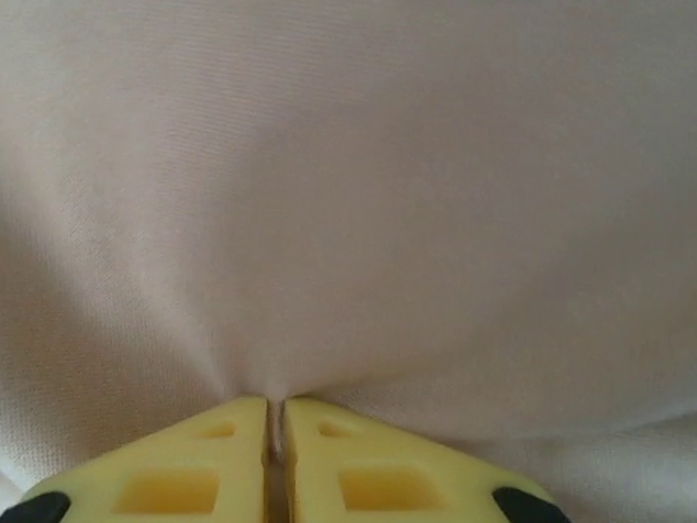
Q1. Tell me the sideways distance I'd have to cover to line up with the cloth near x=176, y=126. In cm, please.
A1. Left: 1.3 cm.

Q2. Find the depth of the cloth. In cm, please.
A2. 7.2 cm.

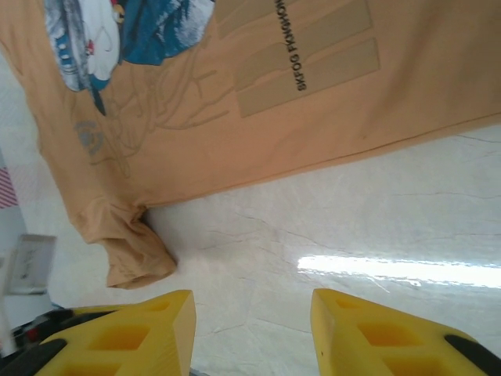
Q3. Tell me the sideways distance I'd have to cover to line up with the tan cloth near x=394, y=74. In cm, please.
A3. Right: 7.4 cm.

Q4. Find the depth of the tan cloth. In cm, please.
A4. 15.7 cm.

